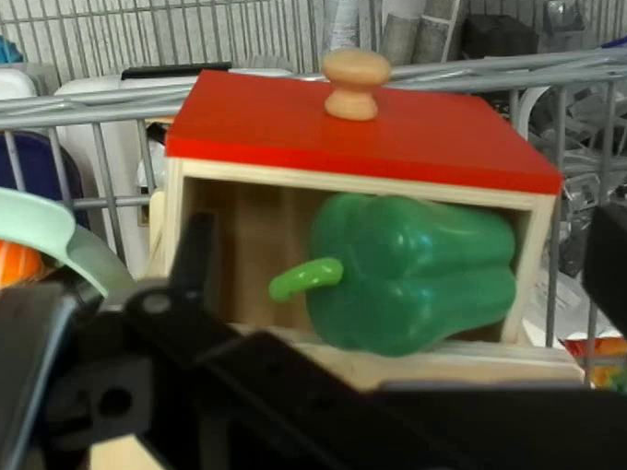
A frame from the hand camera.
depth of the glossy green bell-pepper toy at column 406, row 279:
6.8 inches
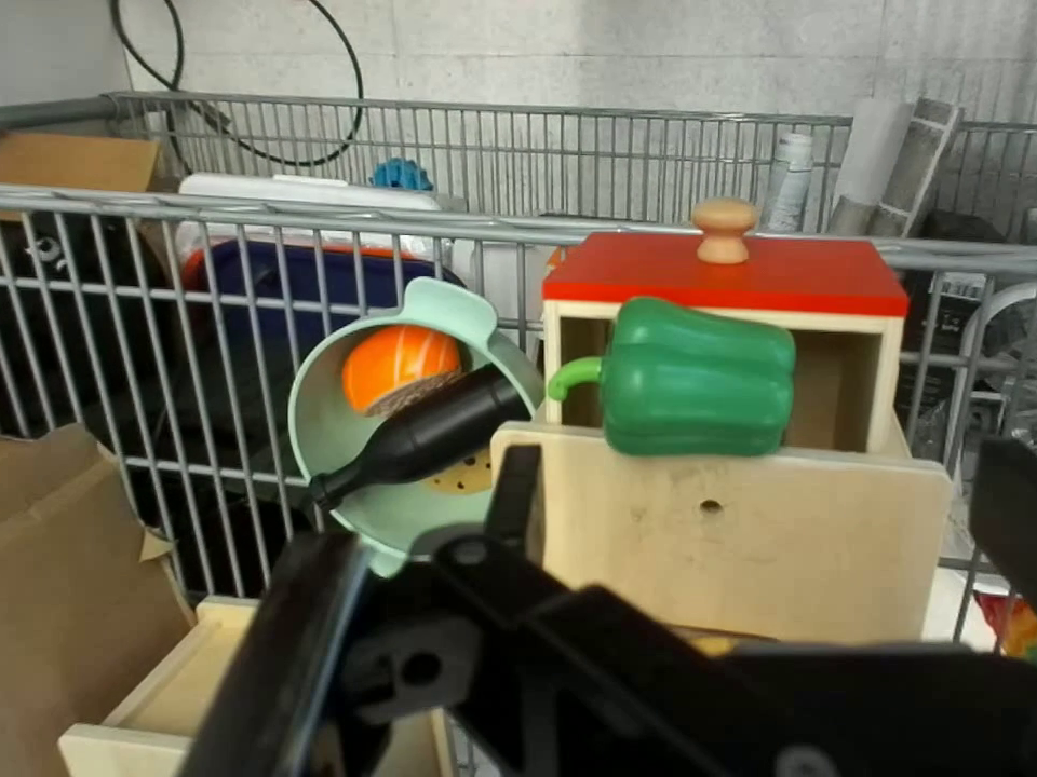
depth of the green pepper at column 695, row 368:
8.8 inches
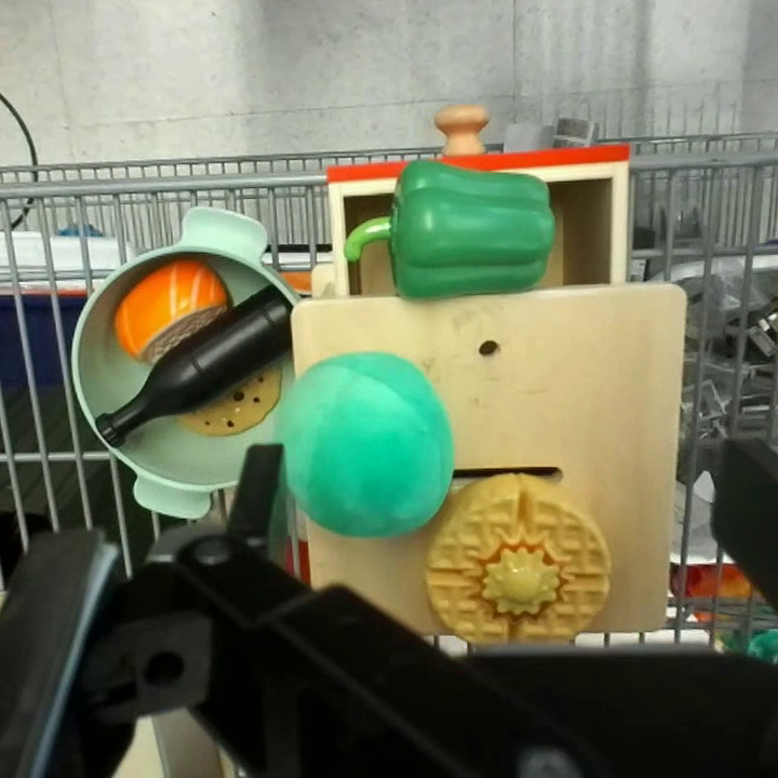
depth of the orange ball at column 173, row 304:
14.6 inches
